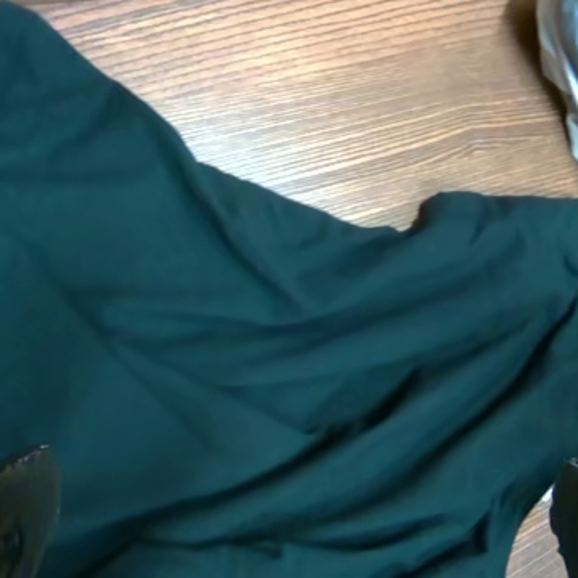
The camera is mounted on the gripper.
Q: What's the lateral misalignment of the cloth at pixel 301,382 relative to the jaws? (in centimetres) Just the number. Use signs: + is left.
A: 0.6
Q: In the direction the gripper is pointing, how far off is the cloth at pixel 301,382? (in centimetres) Just the number.
A: 22.7
